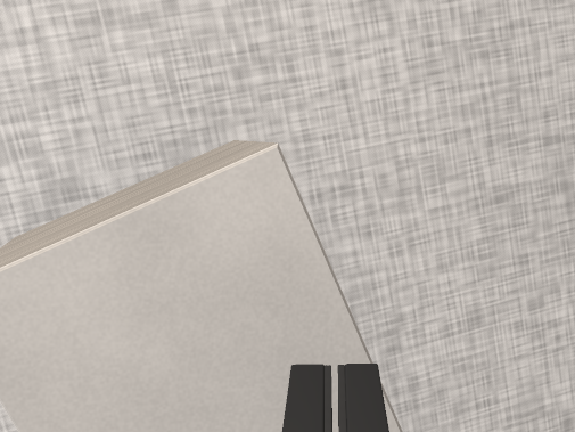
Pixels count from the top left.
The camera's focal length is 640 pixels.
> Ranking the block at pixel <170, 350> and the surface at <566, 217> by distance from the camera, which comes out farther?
The surface at <566, 217>
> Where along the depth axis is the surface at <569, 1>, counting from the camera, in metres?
Around 0.192 m
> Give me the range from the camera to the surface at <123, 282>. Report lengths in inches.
Around 4.4 in
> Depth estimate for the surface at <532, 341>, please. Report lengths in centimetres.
Around 20.4 cm
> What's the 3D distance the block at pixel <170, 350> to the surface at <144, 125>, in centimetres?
Around 7.6 cm
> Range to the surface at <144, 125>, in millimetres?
Around 172 mm
